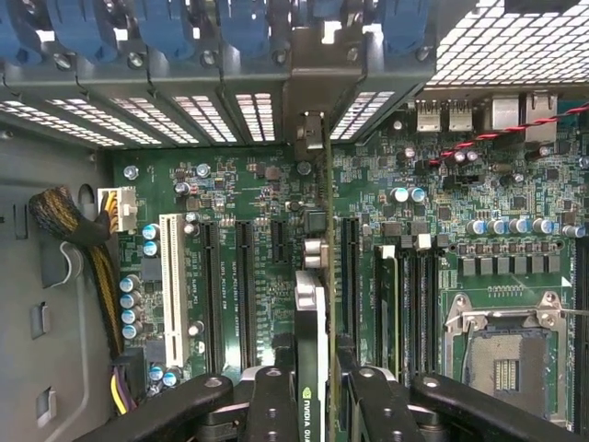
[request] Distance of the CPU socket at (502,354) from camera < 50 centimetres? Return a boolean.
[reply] true
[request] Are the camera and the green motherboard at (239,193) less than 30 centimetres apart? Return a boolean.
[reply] true
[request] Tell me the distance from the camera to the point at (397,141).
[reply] 21.4 centimetres
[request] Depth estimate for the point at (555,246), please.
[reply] 21.9 centimetres
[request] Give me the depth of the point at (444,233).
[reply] 21.8 centimetres
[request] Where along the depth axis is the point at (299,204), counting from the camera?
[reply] 21.4 centimetres
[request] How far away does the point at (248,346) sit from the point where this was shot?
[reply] 21.6 centimetres
